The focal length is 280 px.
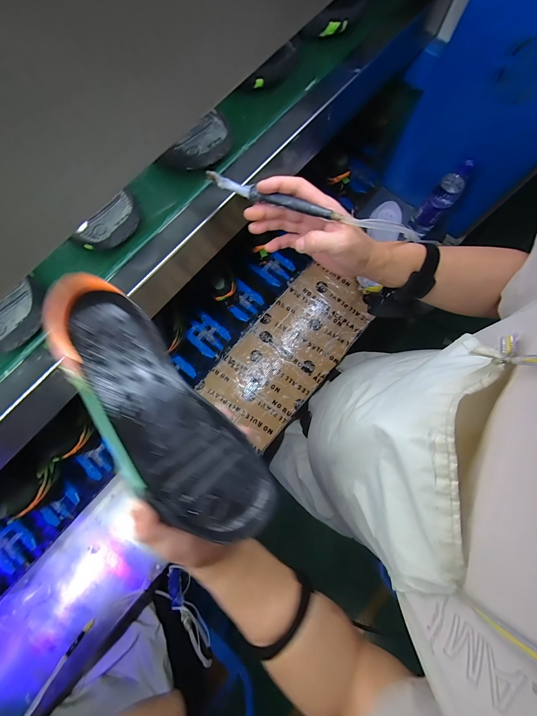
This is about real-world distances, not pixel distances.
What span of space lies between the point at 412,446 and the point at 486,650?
0.12 meters

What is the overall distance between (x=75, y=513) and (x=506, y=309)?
1.01 meters

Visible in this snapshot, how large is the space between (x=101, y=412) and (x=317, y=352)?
590mm

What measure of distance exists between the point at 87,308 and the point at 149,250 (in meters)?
0.19

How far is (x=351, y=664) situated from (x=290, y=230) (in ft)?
1.67

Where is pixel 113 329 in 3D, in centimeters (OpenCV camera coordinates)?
(-16.2, -2.9, 29.0)

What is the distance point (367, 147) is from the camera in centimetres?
93.1

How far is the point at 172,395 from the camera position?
11.29 inches

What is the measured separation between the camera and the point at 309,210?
31.5 cm

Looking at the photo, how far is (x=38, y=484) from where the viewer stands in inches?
25.69

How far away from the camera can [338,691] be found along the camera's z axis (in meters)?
0.28

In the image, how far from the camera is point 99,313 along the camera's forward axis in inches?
11.23

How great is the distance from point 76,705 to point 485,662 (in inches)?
39.61

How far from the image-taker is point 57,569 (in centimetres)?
68.2

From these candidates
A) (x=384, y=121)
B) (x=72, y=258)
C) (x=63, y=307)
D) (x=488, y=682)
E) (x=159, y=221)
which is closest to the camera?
(x=488, y=682)

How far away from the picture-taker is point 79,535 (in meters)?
0.68

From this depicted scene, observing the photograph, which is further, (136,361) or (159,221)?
(159,221)

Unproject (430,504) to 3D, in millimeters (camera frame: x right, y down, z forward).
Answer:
(124, 112, 212)

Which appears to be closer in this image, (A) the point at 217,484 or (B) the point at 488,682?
(B) the point at 488,682

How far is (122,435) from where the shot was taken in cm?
25.7

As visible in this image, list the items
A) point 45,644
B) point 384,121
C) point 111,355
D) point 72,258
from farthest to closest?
point 384,121 → point 45,644 → point 72,258 → point 111,355

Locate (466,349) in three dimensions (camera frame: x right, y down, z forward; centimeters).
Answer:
(18.6, -0.8, 26.0)
